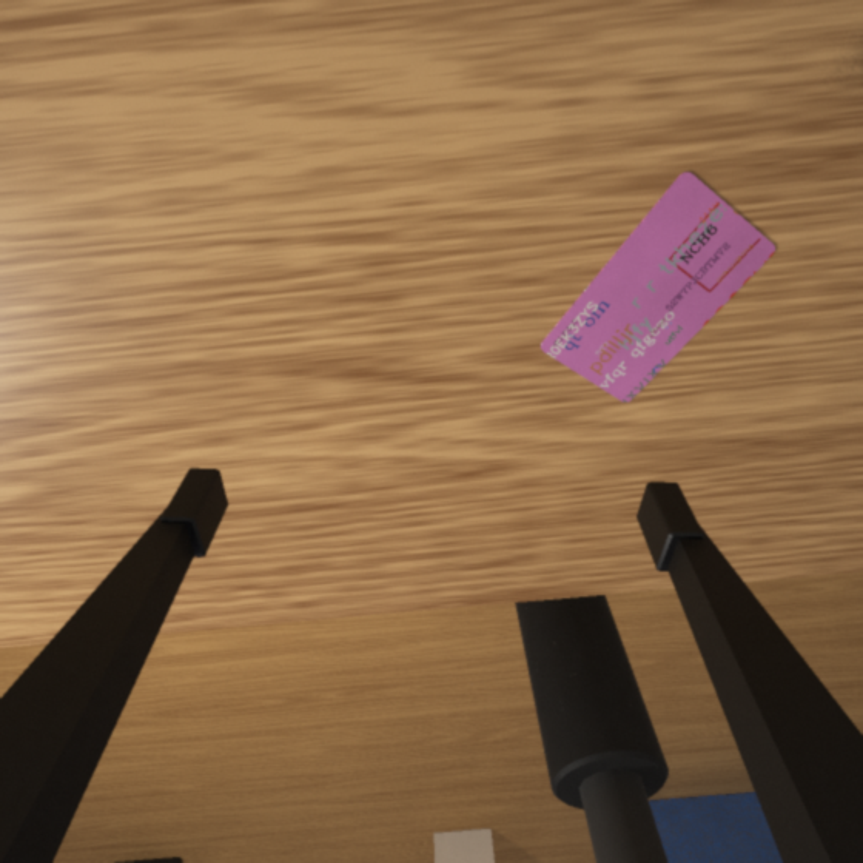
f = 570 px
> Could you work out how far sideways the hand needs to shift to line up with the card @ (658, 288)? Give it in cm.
Right 9.1 centimetres
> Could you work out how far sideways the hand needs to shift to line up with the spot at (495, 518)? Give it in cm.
Right 3.1 centimetres
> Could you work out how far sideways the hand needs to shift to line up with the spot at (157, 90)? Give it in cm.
Left 9.5 centimetres
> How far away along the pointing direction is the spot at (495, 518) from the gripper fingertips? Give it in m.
Roughly 0.125 metres
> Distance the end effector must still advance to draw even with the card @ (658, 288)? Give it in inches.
Roughly 5.2 inches
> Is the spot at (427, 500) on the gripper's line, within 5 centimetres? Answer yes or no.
No
